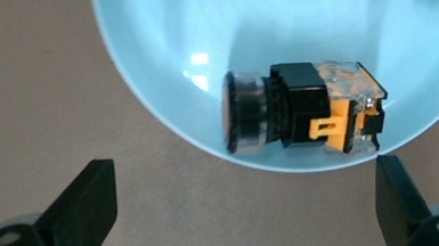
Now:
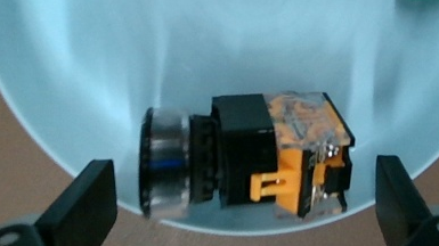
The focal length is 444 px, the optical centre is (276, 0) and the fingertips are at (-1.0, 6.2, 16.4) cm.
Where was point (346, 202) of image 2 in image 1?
[378, 143]
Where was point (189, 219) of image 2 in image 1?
[261, 156]
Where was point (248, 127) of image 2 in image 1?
[306, 85]
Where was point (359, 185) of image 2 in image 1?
[389, 131]
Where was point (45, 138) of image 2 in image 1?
[143, 94]
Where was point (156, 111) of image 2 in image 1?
[236, 73]
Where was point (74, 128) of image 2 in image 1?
[164, 88]
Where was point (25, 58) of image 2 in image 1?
[127, 34]
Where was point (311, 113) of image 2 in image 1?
[351, 76]
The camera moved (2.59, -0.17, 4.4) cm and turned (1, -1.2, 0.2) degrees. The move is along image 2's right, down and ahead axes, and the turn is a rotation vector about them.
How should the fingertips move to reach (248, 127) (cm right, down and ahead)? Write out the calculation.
In image 1: (306, 85)
Lens distortion: small
Without the rotation = (306, 85) rotated by (-1, 1.2, -0.2) degrees = (316, 93)
Disparity in x = 316 - 248 = 68 px
Pixels from centre = 316 - 276 = 40 px
Depth = (focal length * move right - pixels from centre * move ahead) / disparity = (444 * 2.59 - 40 * 4.4) / 68 = (1149.96 - 176) / 68 = 973.96 / 68 = 14.3 cm
Right of the camera = (x - centre x) * depth / focal length = (248 - 276) * 14.3 / 444 = -0.9 cm
Down from the camera = (y - centre y) * depth / focal length = (127 - 0) * 14.3 / 444 = 4.1 cm
Offset = (right, down, depth) - fingertips = (-0.9, 4.1, 14.3) - (-1.0, 6.2, 16.4) = (0.1, -2.1, -2.1) cm
Between the fingers? no
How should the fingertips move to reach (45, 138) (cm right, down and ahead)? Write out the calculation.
In image 1: (143, 94)
Lens distortion: small
Without the rotation = (143, 94) rotated by (-1, 1.2, -0.2) degrees = (153, 102)
Disparity in x = 153 - 45 = 108 px
Pixels from centre = 153 - 276 = -123 px
Depth = (focal length * move right - pixels from centre * move ahead) / disparity = (444 * 2.59 - (-123) * 4.4) / 108 = (1149.96 - (-541.2)) / 108 = 1691.16 / 108 = 15.7 cm
Right of the camera = (x - centre x) * depth / focal length = (45 - 276) * 15.7 / 444 = -8.2 cm
Down from the camera = (y - centre y) * depth / focal length = (138 - 0) * 15.7 / 444 = 4.9 cm
Offset = (right, down, depth) - fingertips = (-8.2, 4.9, 15.7) - (-1.0, 6.2, 16.4) = (-7.2, -1.3, -0.7) cm
Between the fingers? no
